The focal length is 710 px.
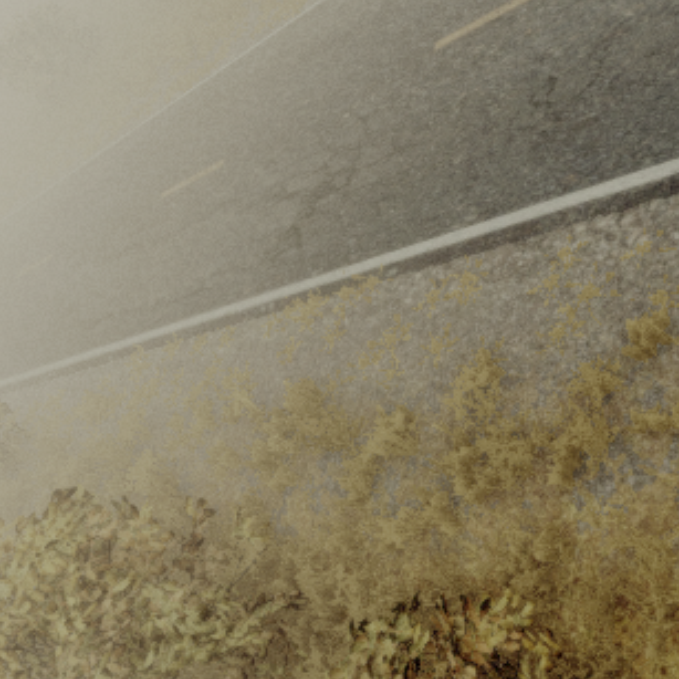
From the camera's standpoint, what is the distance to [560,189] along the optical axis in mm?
8005

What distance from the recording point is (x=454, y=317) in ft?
27.8

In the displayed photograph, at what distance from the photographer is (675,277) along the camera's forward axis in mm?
6673

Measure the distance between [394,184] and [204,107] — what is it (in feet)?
26.9

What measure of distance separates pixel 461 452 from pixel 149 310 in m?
8.72

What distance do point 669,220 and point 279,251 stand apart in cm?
621

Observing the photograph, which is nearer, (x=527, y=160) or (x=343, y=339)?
(x=527, y=160)

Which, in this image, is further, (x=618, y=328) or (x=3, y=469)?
(x=3, y=469)

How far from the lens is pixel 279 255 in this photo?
11506 mm

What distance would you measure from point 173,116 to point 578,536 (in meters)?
15.1

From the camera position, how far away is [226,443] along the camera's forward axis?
1051 cm

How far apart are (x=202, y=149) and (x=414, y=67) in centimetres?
600

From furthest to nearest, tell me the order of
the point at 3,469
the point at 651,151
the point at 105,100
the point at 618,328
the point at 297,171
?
the point at 105,100 → the point at 3,469 → the point at 297,171 → the point at 651,151 → the point at 618,328

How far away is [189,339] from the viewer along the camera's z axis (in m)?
12.7

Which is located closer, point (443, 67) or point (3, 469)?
point (443, 67)

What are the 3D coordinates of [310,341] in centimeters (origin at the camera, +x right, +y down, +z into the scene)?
(-39, 7, 1023)

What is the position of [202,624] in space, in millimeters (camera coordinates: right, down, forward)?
(-1348, 2837, 6841)

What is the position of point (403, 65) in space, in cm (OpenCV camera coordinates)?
(102, -421, 1138)

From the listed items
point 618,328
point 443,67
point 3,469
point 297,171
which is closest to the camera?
point 618,328

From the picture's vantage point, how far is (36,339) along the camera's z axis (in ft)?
57.8

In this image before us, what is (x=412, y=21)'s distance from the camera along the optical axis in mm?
11846

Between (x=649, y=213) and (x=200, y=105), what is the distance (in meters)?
12.4

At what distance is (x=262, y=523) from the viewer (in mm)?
9019
